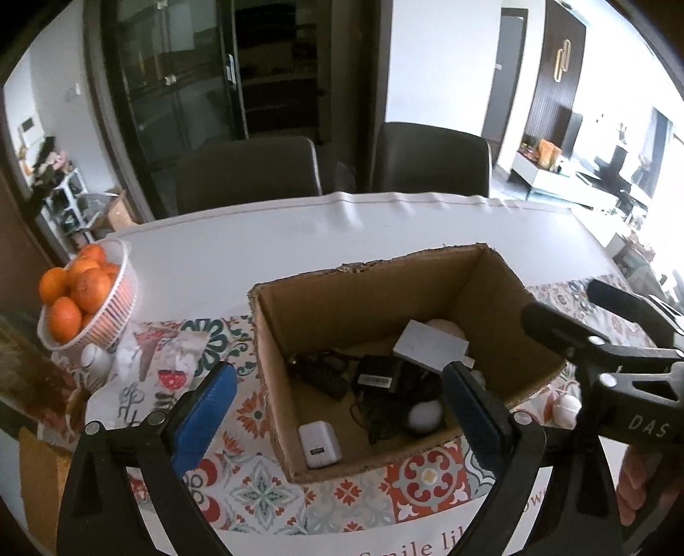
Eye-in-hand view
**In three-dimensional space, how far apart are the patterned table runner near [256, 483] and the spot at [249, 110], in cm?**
325.6

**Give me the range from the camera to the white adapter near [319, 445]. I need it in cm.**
21.5

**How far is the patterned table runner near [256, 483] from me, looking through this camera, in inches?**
8.8

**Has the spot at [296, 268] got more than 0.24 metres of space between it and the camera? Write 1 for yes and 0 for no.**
1

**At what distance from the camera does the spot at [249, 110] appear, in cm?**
236.2

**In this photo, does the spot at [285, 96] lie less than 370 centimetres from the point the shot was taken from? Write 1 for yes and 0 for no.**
1

